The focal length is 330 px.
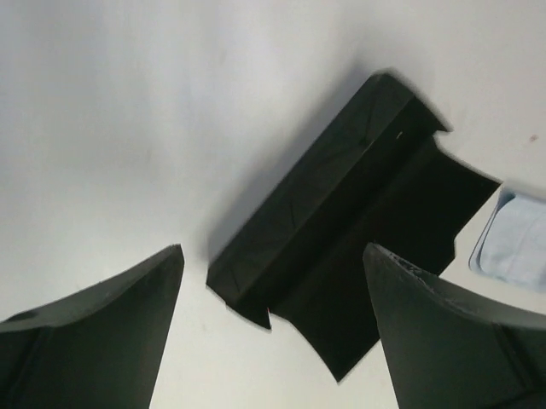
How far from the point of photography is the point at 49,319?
0.071 meters

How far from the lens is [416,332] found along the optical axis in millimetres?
96

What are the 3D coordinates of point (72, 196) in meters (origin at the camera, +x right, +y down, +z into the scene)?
(-0.120, -0.006, 0.195)

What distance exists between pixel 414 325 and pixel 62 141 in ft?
0.649

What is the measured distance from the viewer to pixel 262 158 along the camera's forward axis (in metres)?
0.205

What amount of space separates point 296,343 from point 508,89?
227 mm

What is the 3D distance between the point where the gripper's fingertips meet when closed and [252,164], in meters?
0.072

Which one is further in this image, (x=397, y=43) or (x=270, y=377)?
(x=270, y=377)

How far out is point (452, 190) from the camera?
22.3 centimetres

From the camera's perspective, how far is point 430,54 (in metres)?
0.203

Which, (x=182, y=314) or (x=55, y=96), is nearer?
(x=55, y=96)

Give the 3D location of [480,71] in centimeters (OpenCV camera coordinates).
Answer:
(13.1, -8.7, 21.1)

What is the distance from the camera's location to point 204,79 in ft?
0.620

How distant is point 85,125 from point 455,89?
22.5 centimetres

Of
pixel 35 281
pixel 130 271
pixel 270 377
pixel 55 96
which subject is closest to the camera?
pixel 130 271

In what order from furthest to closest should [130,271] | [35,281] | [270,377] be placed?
[270,377]
[35,281]
[130,271]

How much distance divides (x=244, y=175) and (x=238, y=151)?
16mm

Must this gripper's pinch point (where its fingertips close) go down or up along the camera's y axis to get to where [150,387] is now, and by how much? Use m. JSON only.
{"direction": "down", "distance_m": 0.044}

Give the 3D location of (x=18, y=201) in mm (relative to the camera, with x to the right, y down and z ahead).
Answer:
(-150, -3, 192)

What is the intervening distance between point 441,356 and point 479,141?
0.623ft

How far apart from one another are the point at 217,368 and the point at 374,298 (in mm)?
156

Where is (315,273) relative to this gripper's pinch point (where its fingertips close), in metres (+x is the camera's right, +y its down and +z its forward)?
(0.028, 0.027, 0.076)

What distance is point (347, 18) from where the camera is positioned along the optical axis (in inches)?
7.53

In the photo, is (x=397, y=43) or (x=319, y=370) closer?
(x=397, y=43)

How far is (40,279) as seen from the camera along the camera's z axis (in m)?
0.205

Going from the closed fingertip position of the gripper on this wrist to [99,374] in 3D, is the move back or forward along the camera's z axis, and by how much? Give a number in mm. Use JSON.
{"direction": "back", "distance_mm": 69}

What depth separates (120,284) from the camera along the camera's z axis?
0.326ft
